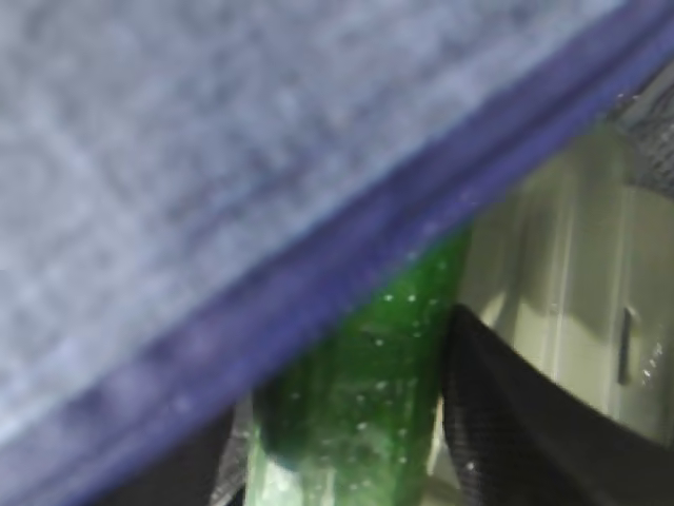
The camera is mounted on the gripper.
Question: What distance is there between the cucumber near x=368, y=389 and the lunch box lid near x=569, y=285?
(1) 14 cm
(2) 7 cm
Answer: (2)

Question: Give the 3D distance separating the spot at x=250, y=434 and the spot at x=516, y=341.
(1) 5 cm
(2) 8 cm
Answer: (2)

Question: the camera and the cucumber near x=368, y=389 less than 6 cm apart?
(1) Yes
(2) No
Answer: (2)

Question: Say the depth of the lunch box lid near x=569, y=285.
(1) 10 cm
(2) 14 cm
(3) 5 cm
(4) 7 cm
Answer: (2)

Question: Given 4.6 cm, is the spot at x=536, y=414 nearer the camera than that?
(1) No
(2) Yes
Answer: (1)

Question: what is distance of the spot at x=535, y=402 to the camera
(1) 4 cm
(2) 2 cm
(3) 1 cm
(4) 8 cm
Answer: (4)

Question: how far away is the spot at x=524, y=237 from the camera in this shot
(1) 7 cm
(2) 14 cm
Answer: (2)

